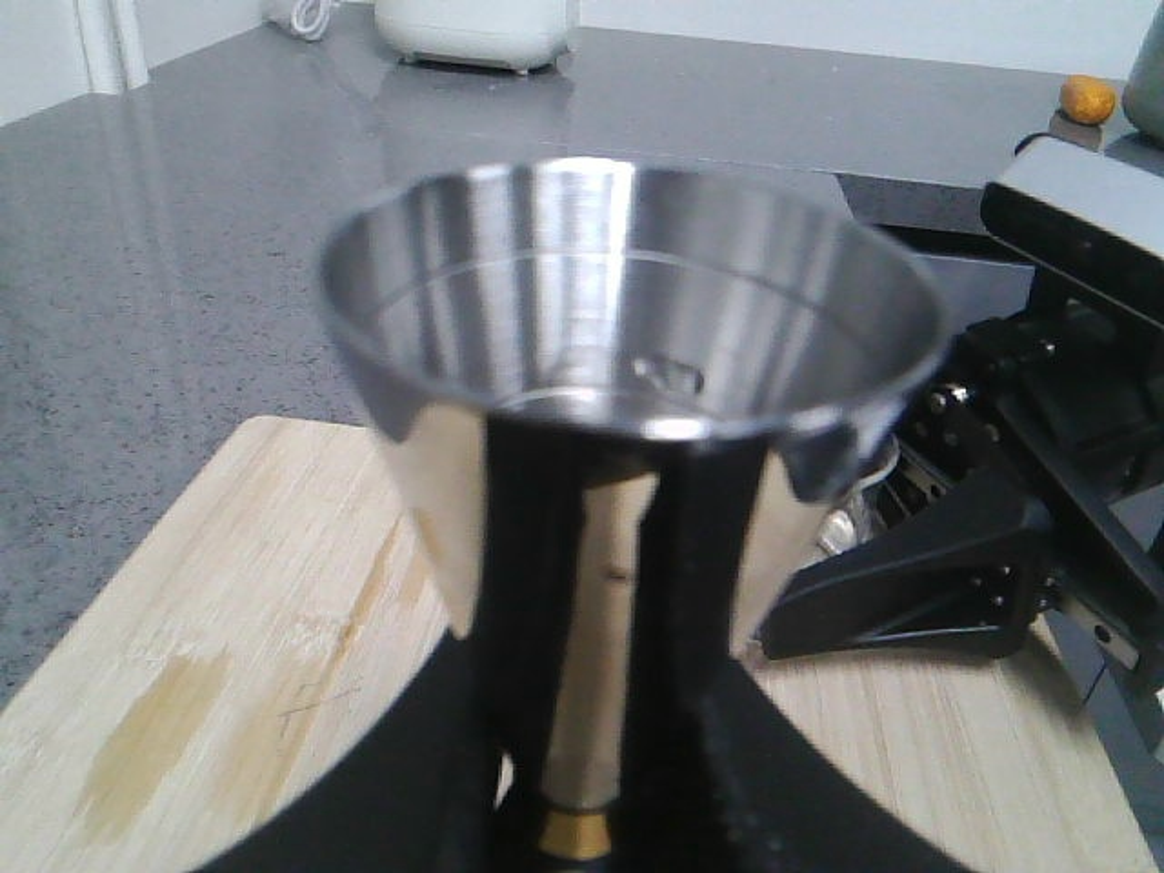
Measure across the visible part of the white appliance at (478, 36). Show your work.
Real size ≈ 19.1 cm
Edges: (384, 36), (566, 36)
Apparent size = 566 − 384 = 182 px
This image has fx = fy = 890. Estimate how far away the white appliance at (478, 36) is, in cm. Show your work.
Distance = focal length × real size ÷ apparent size = 890 × 19.1 ÷ 182 = 93.4 cm
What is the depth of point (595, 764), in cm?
8.0
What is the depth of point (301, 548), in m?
0.28
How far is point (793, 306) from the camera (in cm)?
10.8
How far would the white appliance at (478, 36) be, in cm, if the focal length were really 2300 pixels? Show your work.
Distance = focal length × real size ÷ apparent size = 2300 × 19.1 ÷ 182 = 241.4 cm
